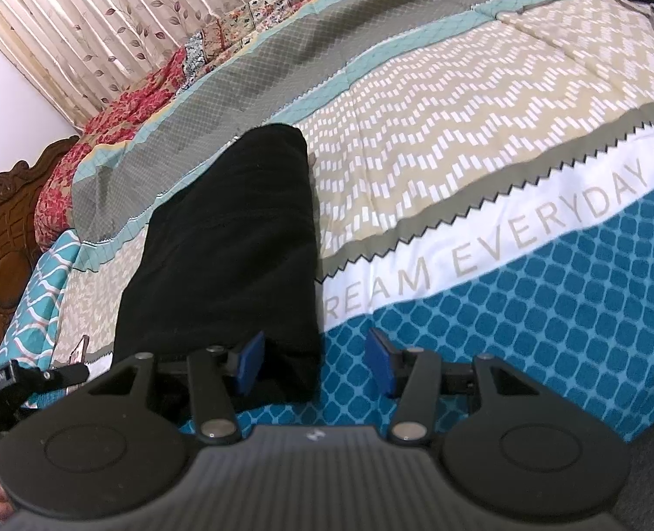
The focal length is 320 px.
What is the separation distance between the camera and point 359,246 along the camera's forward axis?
0.624 ft

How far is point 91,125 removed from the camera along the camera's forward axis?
1.002 m

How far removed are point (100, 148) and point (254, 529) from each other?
112.7cm

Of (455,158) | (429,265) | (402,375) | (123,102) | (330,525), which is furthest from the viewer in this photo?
(123,102)

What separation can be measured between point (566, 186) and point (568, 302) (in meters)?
0.061

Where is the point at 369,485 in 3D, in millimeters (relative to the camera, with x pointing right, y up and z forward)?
(7, -35, 44)

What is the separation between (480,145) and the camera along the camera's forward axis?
174 mm

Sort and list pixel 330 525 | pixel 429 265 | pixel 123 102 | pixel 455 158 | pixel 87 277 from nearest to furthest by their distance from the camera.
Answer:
pixel 330 525 < pixel 429 265 < pixel 455 158 < pixel 87 277 < pixel 123 102

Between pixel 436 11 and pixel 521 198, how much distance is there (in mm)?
531

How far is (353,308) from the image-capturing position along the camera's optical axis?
166mm

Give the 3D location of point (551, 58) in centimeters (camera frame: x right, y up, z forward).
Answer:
(19.0, 17.0, 18.2)

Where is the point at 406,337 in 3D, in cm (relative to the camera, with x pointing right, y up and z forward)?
(3.5, -3.2, 14.0)

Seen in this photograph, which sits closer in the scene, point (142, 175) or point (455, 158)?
point (455, 158)

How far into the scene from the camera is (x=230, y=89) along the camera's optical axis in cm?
63.0

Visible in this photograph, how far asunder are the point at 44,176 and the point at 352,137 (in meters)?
1.417

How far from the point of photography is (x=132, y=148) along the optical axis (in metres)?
0.765

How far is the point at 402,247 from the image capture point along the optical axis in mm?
169

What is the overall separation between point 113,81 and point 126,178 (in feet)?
2.713

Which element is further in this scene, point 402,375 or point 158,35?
point 158,35

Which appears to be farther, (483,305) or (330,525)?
(483,305)

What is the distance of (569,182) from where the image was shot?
0.407 ft

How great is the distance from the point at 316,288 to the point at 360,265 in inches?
1.21

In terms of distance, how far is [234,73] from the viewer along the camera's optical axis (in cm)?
61.5
